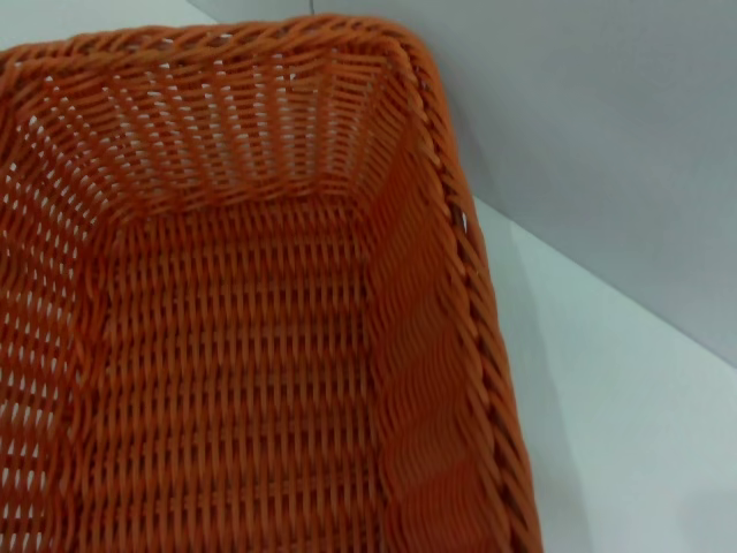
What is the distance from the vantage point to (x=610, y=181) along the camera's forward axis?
0.30 metres

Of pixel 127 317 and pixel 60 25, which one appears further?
pixel 60 25

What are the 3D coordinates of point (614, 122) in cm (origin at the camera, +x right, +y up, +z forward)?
(9.3, 6.1, 27.5)

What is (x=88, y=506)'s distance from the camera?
0.30 m

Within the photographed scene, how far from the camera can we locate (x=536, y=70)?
28.6 cm

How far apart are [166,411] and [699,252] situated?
0.24m

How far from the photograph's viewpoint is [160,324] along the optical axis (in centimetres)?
34.4

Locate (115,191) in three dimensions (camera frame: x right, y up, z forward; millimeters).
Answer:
(-133, 44, 358)

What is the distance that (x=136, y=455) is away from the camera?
31.2 cm

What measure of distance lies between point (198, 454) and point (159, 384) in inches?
1.60

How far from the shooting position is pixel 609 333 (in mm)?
342

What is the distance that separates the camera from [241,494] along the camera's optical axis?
0.991 feet

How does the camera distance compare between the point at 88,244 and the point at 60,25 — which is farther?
the point at 60,25

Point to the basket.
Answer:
(461,265)

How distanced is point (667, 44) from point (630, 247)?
0.357ft

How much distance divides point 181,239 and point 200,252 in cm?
1.4

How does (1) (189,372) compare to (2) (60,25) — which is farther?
(2) (60,25)

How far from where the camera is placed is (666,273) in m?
0.32
